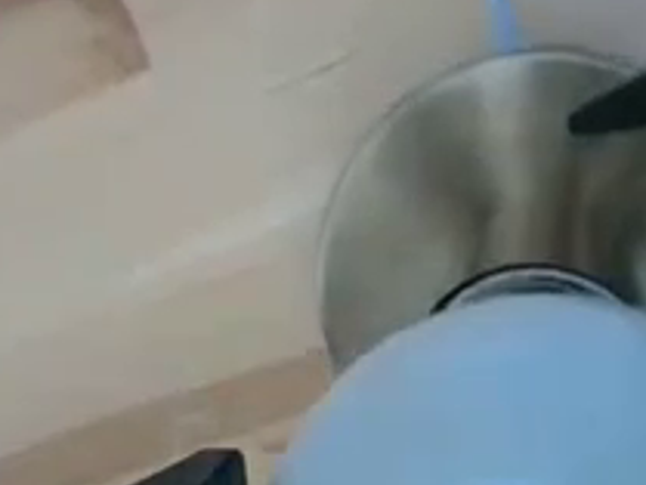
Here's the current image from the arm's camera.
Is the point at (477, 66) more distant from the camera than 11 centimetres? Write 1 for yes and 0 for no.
1
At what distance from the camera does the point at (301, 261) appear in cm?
24.0
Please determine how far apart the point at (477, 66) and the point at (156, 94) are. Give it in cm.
7.4
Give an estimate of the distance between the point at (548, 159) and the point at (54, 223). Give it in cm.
11.9
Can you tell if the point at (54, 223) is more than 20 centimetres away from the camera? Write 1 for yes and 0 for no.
1
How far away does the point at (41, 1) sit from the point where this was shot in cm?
24.3
